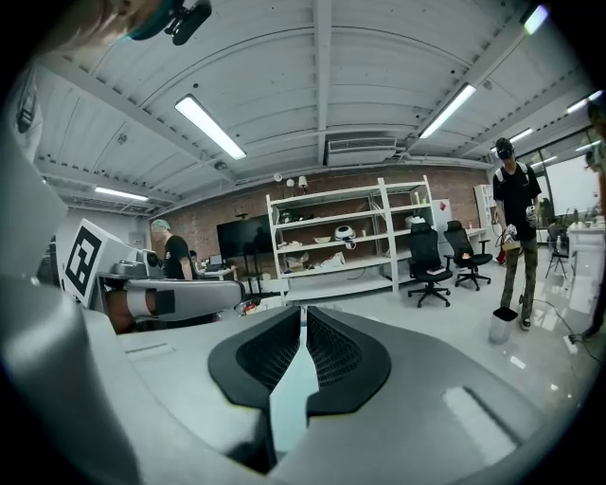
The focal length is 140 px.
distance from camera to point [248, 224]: 2.59 meters
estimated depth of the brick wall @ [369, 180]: 2.79 meters
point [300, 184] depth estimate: 2.35 meters
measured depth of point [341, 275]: 2.81 meters
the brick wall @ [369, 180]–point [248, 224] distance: 2.66 meters
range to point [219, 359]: 0.06 meters
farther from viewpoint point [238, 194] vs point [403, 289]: point [238, 194]
